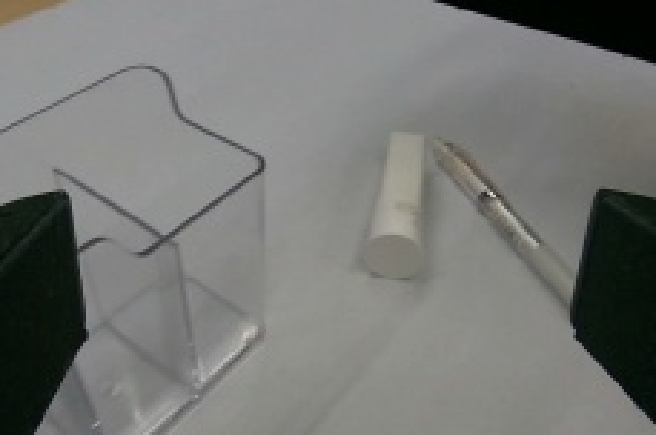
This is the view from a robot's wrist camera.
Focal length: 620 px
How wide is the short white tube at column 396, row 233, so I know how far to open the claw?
About 2.1 centimeters.
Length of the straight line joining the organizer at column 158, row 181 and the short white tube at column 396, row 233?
About 10.2 centimeters.
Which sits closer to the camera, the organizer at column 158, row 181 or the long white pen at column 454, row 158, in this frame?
The organizer.
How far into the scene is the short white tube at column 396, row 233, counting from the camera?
About 26.6 centimeters.
